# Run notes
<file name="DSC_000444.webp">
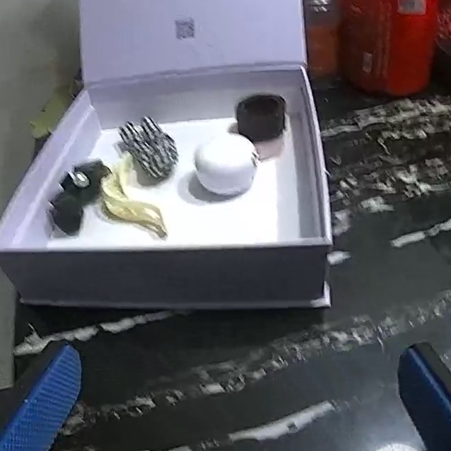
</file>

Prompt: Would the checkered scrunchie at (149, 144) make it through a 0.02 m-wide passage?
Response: Nope

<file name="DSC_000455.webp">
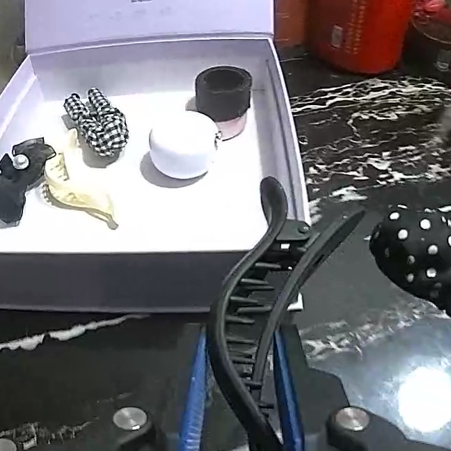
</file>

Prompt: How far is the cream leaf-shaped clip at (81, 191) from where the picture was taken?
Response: Around 0.281 m

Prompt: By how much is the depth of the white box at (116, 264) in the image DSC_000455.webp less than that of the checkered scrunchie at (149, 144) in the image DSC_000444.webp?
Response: 0.173 m

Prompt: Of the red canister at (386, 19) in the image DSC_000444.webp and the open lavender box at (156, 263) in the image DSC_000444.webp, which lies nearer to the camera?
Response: The open lavender box

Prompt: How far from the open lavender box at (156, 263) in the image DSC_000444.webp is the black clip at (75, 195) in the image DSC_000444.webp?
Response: Around 0.116 m

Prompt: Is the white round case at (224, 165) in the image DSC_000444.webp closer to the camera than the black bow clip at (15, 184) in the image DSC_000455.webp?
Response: Nope

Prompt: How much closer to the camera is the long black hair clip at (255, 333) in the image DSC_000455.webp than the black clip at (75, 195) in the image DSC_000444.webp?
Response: 0.193 m

